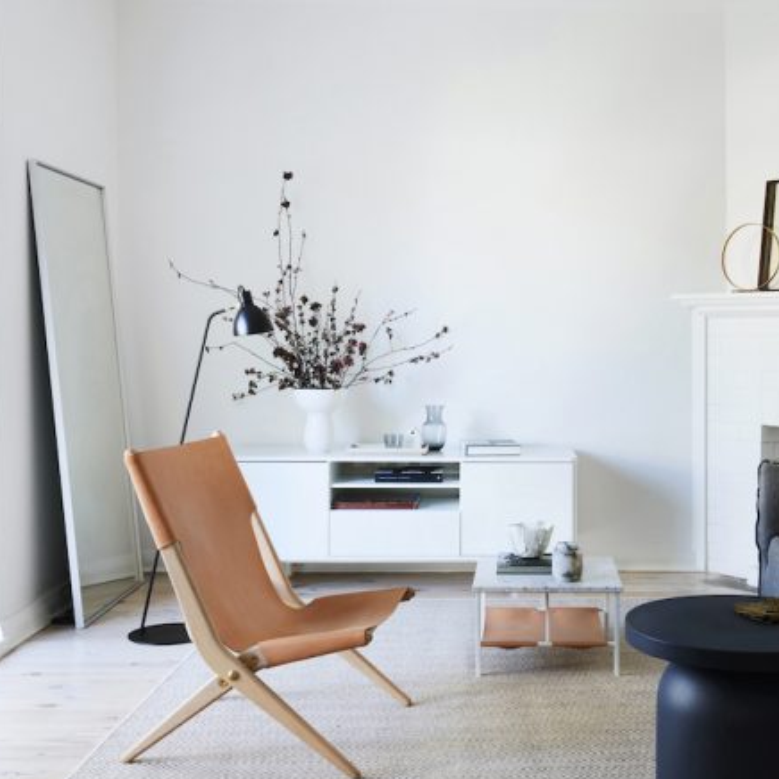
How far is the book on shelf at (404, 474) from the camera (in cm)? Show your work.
Edges: (372, 474), (445, 474)
Physical size ≈ 32.4 cm
Size in the image = 445 − 372 = 73 px
Focal length ≈ 1100 px
Distance from the camera = focal length × physical size / size in the image = 1100 × 32.4 / 73 = 488.2 cm
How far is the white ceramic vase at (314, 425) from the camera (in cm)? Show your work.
Edges: (316, 389), (316, 454)
Physical size ≈ 29.3 cm
Size in the image = 454 − 389 = 65 px
Distance from the camera = focal length × physical size / size in the image = 1100 × 29.3 / 65 = 495.8 cm
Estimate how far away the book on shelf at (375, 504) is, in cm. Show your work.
Edges: (332, 504), (419, 504)
Physical size ≈ 38.7 cm
Size in the image = 419 − 332 = 87 px
Distance from the camera = focal length × physical size / size in the image = 1100 × 38.7 / 87 = 489.3 cm
